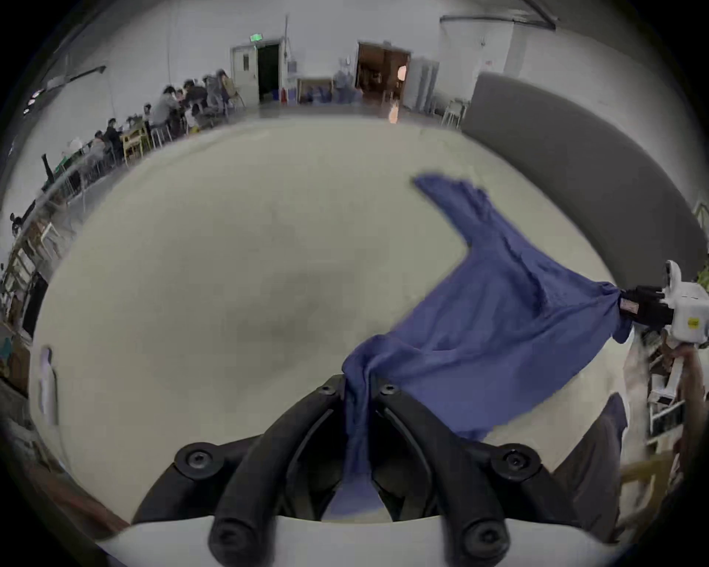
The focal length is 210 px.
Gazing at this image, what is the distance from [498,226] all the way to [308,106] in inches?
221.76

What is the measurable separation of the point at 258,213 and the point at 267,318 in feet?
0.682

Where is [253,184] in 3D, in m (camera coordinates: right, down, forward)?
(-0.219, -0.215, 0.389)

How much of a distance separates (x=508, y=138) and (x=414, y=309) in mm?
1149

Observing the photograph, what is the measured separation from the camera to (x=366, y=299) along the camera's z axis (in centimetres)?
25.0

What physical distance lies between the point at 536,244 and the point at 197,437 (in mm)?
692

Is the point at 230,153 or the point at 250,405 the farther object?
the point at 230,153

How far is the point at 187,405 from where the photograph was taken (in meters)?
0.150

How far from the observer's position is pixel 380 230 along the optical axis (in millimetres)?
328

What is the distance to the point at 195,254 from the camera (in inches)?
10.47

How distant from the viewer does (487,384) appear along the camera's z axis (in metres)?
0.168

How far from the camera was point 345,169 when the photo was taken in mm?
450

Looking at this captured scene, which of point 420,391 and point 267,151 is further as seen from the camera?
point 267,151

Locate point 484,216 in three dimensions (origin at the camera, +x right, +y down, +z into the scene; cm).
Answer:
(27.3, -14.2, 37.5)

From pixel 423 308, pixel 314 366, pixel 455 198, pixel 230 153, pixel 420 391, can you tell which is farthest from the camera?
pixel 230 153

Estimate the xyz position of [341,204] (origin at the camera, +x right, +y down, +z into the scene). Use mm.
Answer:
(-25, -143, 361)

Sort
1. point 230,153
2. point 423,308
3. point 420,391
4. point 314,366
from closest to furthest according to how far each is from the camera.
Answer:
1. point 420,391
2. point 314,366
3. point 423,308
4. point 230,153

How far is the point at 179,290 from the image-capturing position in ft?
0.744

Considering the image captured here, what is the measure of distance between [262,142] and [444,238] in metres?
0.657

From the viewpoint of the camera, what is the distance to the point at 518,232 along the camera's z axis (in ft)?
1.242

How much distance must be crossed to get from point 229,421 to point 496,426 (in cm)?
25.8

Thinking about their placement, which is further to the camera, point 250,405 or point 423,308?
point 423,308

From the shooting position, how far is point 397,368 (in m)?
0.167
